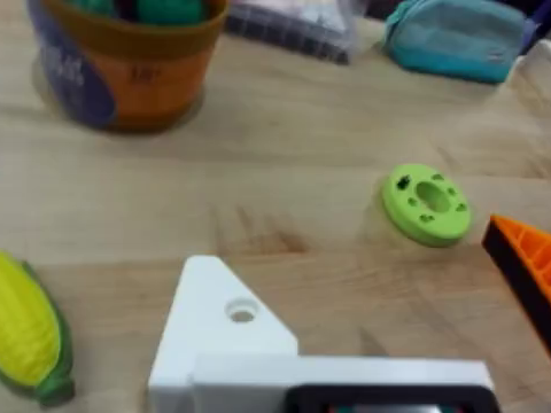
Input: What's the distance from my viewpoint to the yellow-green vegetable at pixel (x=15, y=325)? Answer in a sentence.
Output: From where the picture was taken, the yellow-green vegetable at pixel (x=15, y=325) is about 20.6cm away.
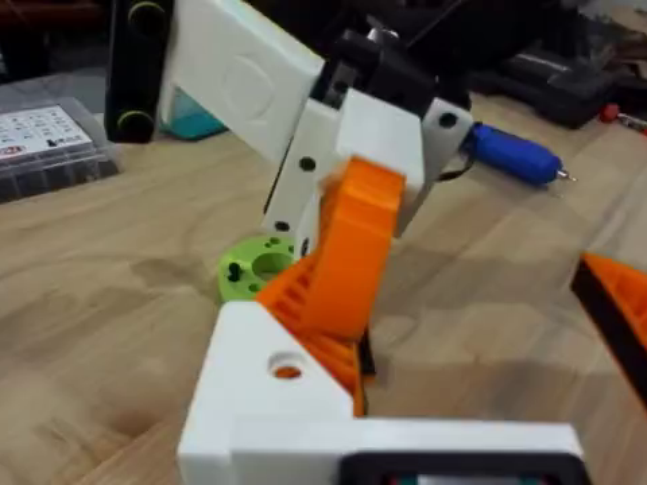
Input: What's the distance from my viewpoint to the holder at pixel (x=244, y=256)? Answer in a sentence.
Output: From where the picture was taken, the holder at pixel (x=244, y=256) is about 40.7cm away.
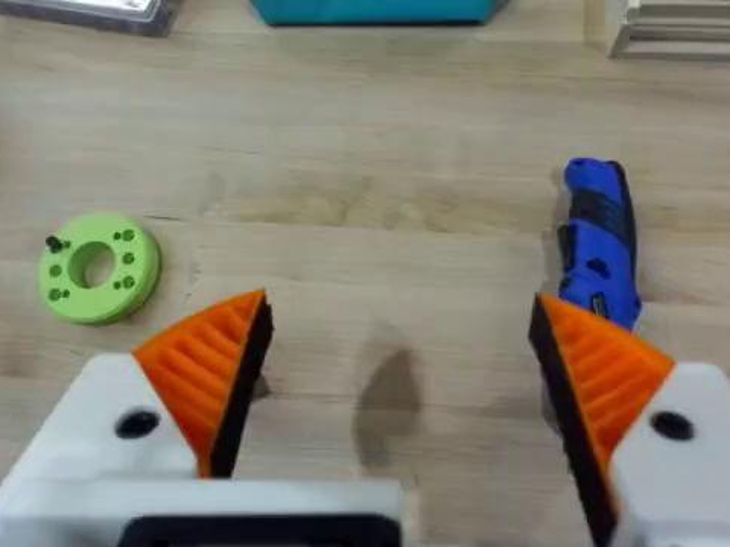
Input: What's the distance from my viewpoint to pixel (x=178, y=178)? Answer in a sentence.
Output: From where the picture was taken, pixel (x=178, y=178) is about 47.9cm away.
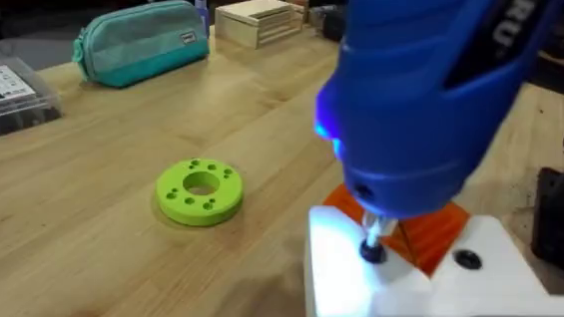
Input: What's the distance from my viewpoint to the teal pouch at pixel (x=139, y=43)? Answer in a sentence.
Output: From where the picture was taken, the teal pouch at pixel (x=139, y=43) is about 57.5cm away.
